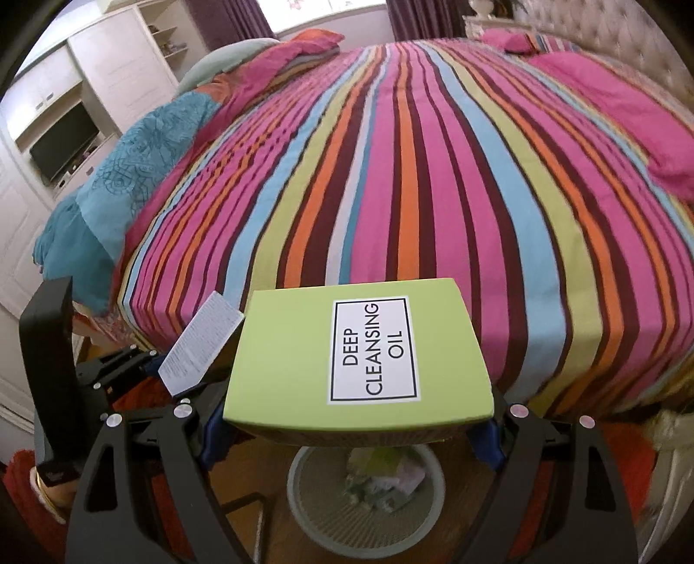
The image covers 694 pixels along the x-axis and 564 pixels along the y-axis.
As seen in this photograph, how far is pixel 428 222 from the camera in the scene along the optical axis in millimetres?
212

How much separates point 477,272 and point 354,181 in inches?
6.50

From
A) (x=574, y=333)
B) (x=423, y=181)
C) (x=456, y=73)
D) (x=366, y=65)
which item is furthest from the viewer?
(x=366, y=65)

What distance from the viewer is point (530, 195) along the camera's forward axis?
197mm

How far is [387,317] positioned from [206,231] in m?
0.32

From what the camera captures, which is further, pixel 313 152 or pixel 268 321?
pixel 313 152

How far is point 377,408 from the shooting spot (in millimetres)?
73

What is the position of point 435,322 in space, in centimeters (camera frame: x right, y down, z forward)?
(3.0, 1.3, 9.1)

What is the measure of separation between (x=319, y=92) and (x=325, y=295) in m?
0.65

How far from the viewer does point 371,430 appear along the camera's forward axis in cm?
6.9

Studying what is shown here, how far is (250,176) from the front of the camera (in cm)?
36.0

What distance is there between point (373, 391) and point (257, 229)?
0.24 metres

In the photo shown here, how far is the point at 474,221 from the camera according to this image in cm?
19.9

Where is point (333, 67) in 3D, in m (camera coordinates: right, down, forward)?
(-0.067, -0.814, 0.742)

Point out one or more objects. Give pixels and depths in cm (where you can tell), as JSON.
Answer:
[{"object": "teal blanket", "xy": [125, 174]}, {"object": "bed", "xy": [433, 174], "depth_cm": 24.4}]

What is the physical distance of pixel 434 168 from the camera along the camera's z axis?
0.25 meters

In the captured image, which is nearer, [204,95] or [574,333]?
[574,333]

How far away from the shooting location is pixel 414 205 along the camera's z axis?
22.7 cm
